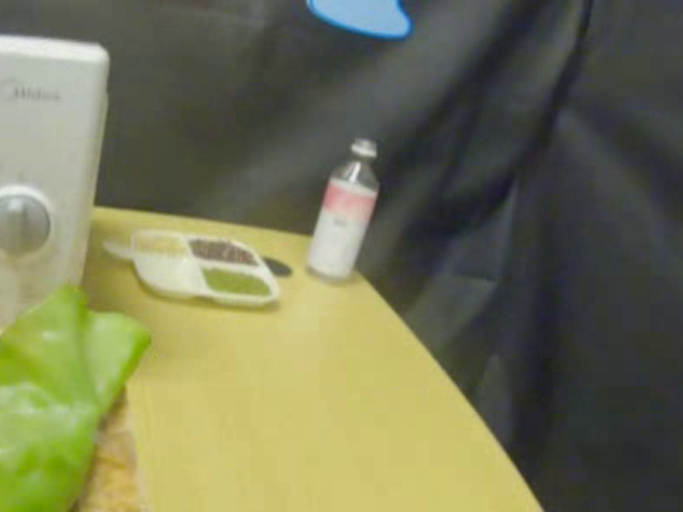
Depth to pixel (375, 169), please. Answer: 82.5cm
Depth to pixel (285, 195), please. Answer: 79.0cm
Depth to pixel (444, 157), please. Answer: 86.2cm
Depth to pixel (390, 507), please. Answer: 35.7cm
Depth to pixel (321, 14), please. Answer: 69.4cm
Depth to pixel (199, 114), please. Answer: 69.1cm
